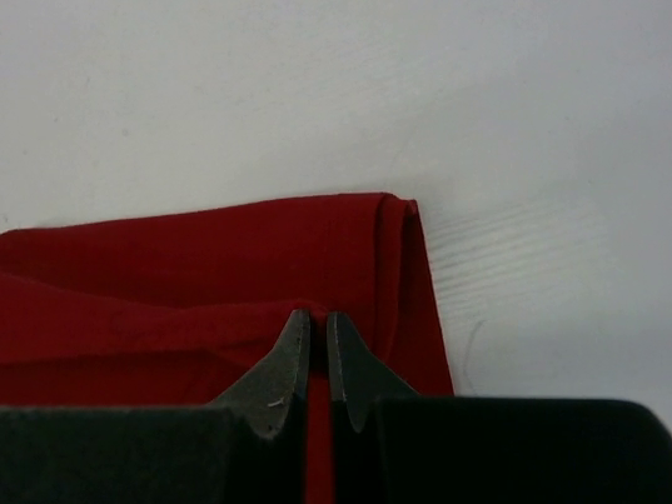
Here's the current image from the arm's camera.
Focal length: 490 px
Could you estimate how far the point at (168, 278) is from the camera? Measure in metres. 0.228 m, roughly.
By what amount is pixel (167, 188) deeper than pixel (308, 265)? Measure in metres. That's about 0.047 m.
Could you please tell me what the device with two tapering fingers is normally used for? It is normally used for grasping and moving objects.
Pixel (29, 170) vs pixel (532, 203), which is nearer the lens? Should be pixel (532, 203).
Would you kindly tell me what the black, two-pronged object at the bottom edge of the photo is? A gripper's jaws
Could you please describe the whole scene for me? A piece of red fabric with folds in it lies on a plain, pale surface. The dark jaws of a gripper reach in from the bottom of the view and meet at a fold in the fabric. The lighting is fairly dim.
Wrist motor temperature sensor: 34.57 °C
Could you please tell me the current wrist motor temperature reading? 34.57 °C
